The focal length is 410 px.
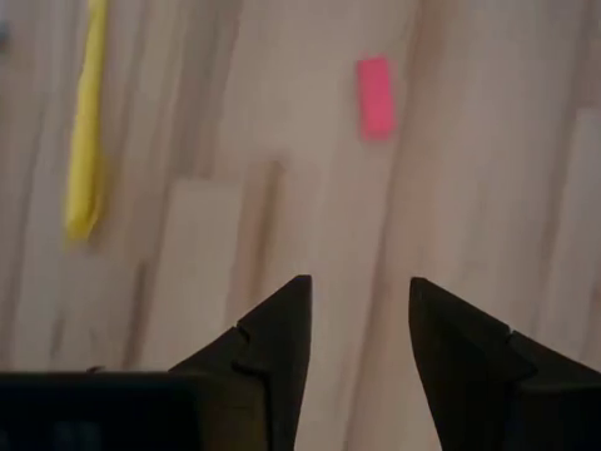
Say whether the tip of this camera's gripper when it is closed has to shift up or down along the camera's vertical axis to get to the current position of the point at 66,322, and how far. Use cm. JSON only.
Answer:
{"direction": "down", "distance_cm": 3.5}

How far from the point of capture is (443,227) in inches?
10.91

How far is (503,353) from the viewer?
6.3cm

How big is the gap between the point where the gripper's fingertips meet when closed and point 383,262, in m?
0.17

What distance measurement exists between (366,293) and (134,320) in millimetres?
145

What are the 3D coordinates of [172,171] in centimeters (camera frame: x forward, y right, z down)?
(24.4, -7.5, -3.2)

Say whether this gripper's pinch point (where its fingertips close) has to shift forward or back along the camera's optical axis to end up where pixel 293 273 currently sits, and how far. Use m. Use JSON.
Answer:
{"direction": "forward", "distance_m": 0.153}

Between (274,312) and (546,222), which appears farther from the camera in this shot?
(546,222)

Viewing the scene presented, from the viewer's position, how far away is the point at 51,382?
0.04 metres

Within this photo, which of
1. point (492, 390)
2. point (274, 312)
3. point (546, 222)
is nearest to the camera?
point (492, 390)

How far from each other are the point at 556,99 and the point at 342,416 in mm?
276

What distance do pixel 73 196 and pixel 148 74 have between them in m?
0.08

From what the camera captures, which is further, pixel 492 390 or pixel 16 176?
pixel 16 176

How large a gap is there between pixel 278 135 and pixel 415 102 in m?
0.10

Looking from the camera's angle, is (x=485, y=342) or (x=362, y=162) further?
(x=362, y=162)

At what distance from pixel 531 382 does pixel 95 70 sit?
9.85 inches

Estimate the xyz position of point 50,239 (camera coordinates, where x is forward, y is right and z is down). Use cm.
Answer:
(23.5, -13.9, 0.8)

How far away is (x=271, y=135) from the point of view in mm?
252

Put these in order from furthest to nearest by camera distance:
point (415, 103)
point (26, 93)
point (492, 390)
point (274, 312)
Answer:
1. point (415, 103)
2. point (26, 93)
3. point (274, 312)
4. point (492, 390)

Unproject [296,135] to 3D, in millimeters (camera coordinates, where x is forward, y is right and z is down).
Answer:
(255, -2, -56)

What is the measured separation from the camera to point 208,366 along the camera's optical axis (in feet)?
0.20

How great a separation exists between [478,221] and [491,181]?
0.03 meters

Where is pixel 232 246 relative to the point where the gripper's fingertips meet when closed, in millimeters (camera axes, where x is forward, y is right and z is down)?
(145, -60, -7)

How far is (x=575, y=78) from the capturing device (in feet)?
0.94

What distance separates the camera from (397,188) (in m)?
0.27

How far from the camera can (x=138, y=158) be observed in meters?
0.24

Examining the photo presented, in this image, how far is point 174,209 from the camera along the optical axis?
24.5 centimetres
